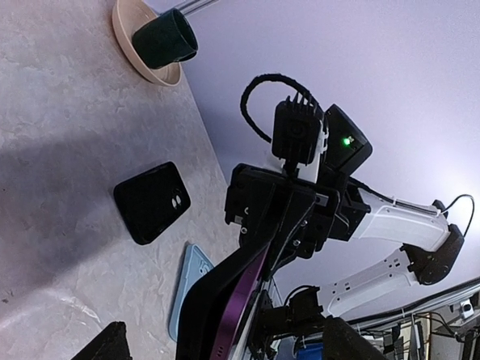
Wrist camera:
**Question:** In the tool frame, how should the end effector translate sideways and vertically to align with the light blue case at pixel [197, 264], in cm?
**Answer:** Left: 3.6 centimetres, then down: 18.8 centimetres

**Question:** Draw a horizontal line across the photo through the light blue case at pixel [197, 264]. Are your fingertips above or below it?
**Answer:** Below

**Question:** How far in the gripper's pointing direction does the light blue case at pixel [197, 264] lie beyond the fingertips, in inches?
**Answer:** 10.4 inches

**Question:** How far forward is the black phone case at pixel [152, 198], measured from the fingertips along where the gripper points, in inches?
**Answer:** 10.1 inches

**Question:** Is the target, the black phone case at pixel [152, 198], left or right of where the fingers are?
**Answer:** Left

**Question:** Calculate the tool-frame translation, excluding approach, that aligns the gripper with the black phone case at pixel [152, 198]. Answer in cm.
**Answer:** Left: 8.9 centimetres, then down: 7.4 centimetres

